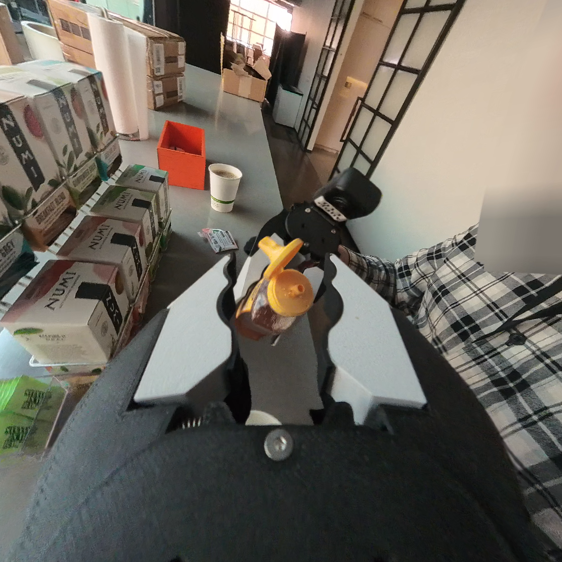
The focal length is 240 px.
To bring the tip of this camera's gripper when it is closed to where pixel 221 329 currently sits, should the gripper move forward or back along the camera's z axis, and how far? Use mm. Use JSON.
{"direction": "back", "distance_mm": 70}

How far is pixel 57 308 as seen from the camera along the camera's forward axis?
0.231 metres

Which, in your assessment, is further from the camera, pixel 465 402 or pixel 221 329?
pixel 221 329

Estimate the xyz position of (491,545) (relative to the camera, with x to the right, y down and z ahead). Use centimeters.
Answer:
(3.3, 4.2, 3.8)

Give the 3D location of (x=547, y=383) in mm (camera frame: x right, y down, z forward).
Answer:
(226, 88, 201)

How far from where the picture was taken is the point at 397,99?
238.1 cm

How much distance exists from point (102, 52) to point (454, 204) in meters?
2.083

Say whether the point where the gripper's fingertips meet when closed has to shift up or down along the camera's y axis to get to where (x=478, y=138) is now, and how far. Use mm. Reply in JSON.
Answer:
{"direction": "up", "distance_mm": 966}

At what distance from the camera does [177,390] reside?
0.063m

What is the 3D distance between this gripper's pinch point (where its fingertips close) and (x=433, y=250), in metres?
0.363

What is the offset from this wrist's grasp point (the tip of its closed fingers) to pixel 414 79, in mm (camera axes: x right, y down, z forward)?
(1234, -1852, 2030)

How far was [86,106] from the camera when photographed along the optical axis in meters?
0.325

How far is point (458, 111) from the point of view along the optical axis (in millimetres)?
1771

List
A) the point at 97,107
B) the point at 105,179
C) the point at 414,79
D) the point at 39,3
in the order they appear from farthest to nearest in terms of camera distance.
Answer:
the point at 39,3
the point at 414,79
the point at 105,179
the point at 97,107

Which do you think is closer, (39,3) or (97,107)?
(97,107)

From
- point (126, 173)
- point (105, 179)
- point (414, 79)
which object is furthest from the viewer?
point (414, 79)

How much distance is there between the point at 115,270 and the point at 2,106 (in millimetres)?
167

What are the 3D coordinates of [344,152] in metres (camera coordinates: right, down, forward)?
(0.898, -1.810, 3.310)

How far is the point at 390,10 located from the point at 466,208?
12.017 feet

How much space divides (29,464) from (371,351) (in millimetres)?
392

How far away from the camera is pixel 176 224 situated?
0.597 m

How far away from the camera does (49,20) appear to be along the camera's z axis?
3.626m

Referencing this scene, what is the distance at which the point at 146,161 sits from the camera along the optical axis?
77.5 centimetres

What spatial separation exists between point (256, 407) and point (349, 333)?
1.087ft

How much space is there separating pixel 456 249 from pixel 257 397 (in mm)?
380

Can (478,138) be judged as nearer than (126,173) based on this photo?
No

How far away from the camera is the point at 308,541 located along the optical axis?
0.124ft
